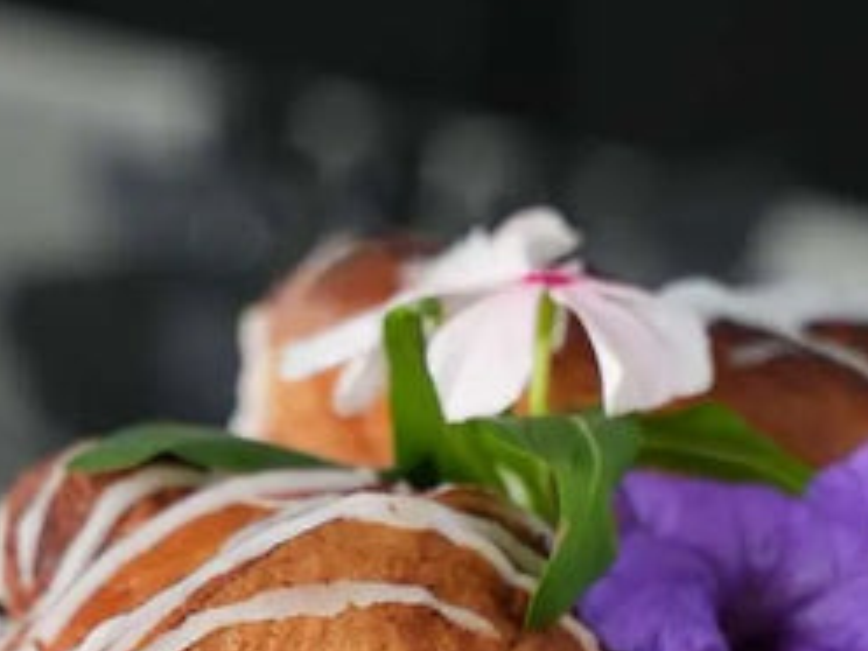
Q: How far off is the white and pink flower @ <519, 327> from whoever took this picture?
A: Around 61.3 cm.
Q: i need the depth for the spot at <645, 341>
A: Around 61.1 cm.
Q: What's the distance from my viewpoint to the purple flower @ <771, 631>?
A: Around 62.3 cm.
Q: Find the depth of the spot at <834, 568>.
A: Around 62.0 cm.
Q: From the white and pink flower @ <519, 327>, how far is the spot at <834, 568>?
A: Around 4.4 cm.
